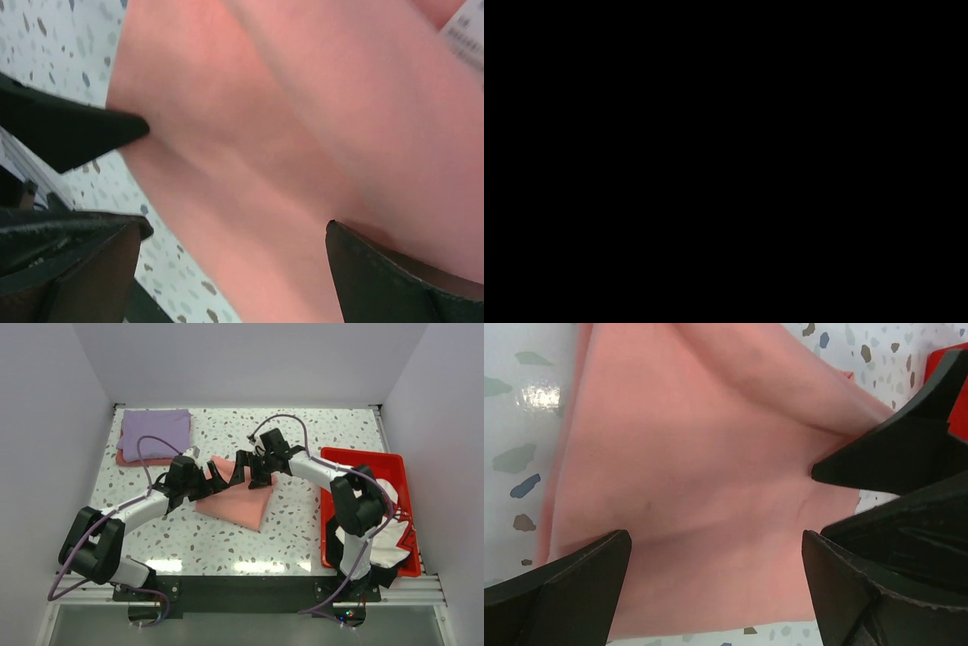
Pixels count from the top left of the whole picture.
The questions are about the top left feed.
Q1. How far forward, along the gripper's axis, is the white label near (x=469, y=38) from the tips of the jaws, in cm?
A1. 3cm

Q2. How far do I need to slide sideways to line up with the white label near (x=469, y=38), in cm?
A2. 9cm to the right

